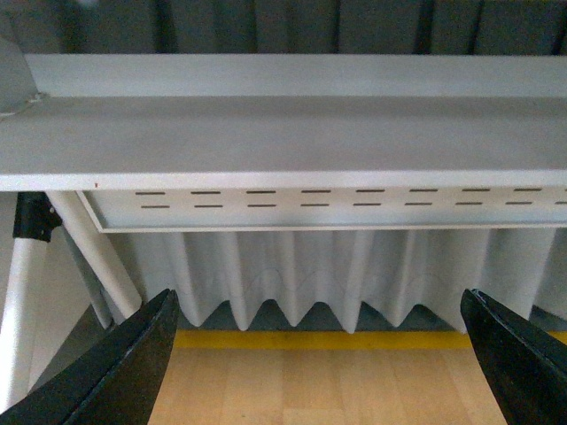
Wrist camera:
[request] Need depth of the surface at 334,368 from the camera. [meters] Format: JSON
[reply] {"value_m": 0.735}
[request] If I'm looking through this camera, how far away is the surface at 367,354 (meters)? Format: JSON
[reply] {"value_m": 0.751}
[request] How far back is the surface at 422,263 relative to the surface at 107,136, as seen by the camera (meters)? Format: JSON
[reply] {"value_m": 0.256}
[request] What is the distance between the camera and the surface at 67,390 (meters)? Format: JSON
[reply] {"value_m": 0.063}
[request] camera to the surface at 287,402 distance pls
[meters] Format: JSON
[reply] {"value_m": 0.685}
[request] Is the surface at 112,200 in excess of 1.1 meters from the lens? Format: JSON
[reply] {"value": false}
[request] How far from the surface at 67,390 is the surface at 367,354 (meters)? Format: JSON
[reply] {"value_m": 0.767}
